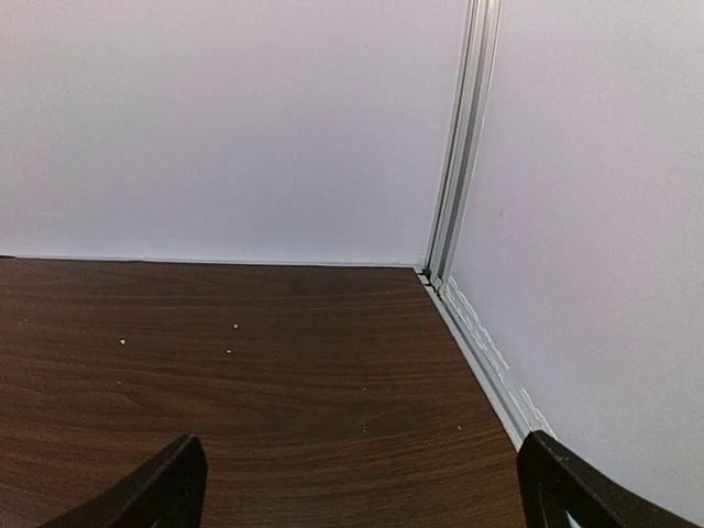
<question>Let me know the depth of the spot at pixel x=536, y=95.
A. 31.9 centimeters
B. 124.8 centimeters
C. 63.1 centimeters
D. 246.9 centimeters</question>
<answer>A.</answer>
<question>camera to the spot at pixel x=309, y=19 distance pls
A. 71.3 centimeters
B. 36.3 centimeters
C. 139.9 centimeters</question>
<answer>B.</answer>
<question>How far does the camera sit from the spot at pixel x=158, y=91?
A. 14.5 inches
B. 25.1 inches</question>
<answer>A.</answer>
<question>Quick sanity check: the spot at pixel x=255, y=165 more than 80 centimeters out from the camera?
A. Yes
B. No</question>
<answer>B.</answer>
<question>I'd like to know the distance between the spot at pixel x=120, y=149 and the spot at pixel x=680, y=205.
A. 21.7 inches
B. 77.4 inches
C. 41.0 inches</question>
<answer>A.</answer>
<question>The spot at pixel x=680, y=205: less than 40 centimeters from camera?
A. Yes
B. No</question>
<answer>A.</answer>
